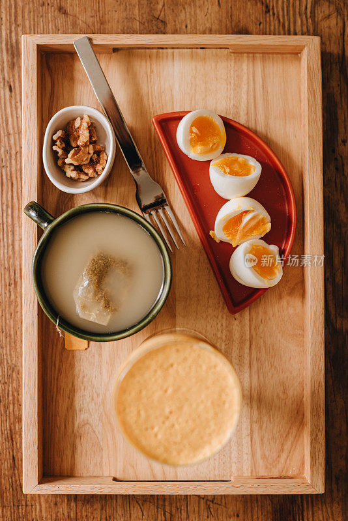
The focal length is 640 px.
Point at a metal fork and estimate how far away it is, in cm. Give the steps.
Position in the image: (128, 148)
Endpoints: (79, 38), (177, 247)
Size in pixels = sqrt((177 - 79)^2 + (247 - 38)^2) = 231 px
Physical size ≈ 20.3 cm
Depth = focal length * physical size / size in pixels = 640 * 20.3 / 231 = 56.2 cm
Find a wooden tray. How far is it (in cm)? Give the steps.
Position in the image: (196, 295)
Endpoints: (176, 490), (189, 38)
Size in pixels = sqrt((189 - 176)^2 + (490 - 38)^2) = 452 px
Physical size ≈ 41.0 cm
Depth = focal length * physical size / size in pixels = 640 * 41.0 / 452 = 58.1 cm
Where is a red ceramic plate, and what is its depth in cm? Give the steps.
Position in the image: (211, 203)
Endpoints: (182, 111), (264, 291)
Size in pixels = sqrt((264 - 182)^2 + (291 - 111)^2) = 198 px
Physical size ≈ 17.8 cm
Depth = focal length * physical size / size in pixels = 640 * 17.8 / 198 = 57.5 cm
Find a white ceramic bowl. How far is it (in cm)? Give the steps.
Position in the image: (101, 140)
Endpoints: (66, 191), (88, 107)
Size in pixels = sqrt((88 - 66)^2 + (191 - 107)^2) = 87 px
Physical size ≈ 7.6 cm
Depth = focal length * physical size / size in pixels = 640 * 7.6 / 87 = 55.9 cm
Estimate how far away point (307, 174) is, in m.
0.57
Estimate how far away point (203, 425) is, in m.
0.52
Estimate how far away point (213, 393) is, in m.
0.52
